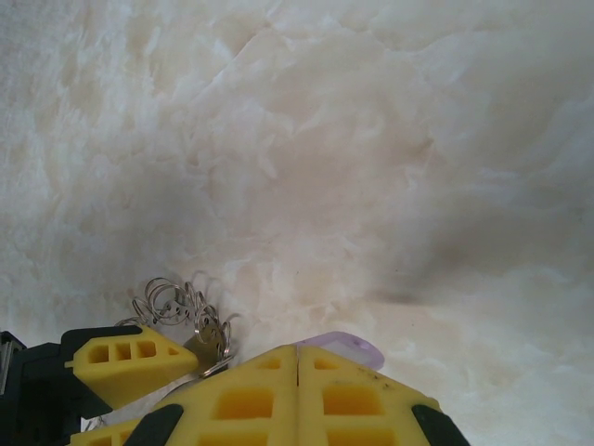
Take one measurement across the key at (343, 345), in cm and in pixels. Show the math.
Real size ≈ 3.6 cm
Edge pixels: (314, 337), (384, 358)
Apparent size = √((384 - 314)² + (358 - 337)²) = 73 px
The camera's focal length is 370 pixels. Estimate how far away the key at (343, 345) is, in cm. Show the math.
Distance from the camera = focal length × real size / apparent size = 370 × 3.6 / 73 = 18.2 cm
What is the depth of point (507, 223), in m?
0.138
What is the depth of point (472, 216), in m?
0.146
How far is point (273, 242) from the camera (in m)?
0.204
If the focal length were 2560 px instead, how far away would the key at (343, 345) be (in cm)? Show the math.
Distance from the camera = focal length × real size / apparent size = 2560 × 3.6 / 73 = 126.2 cm
